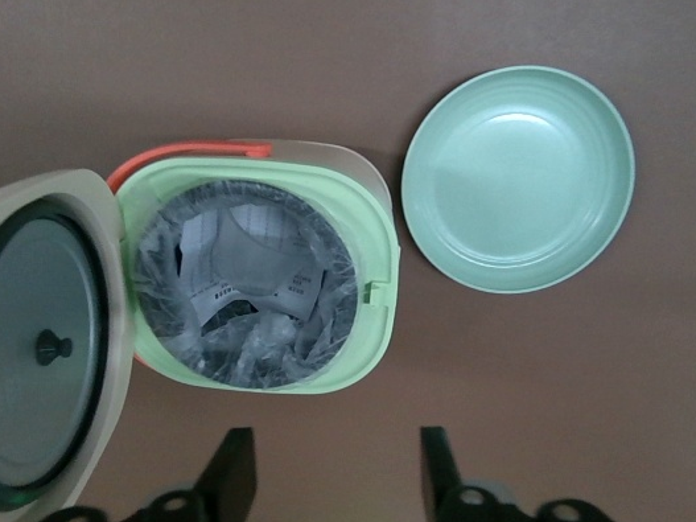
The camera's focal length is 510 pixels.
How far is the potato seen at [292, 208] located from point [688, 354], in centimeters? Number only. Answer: Not visible
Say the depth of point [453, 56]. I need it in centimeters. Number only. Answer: 42.4
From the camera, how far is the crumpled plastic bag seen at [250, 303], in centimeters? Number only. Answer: 35.2
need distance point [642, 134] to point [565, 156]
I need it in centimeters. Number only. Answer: 7.0
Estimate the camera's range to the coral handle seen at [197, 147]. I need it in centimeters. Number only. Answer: 32.3
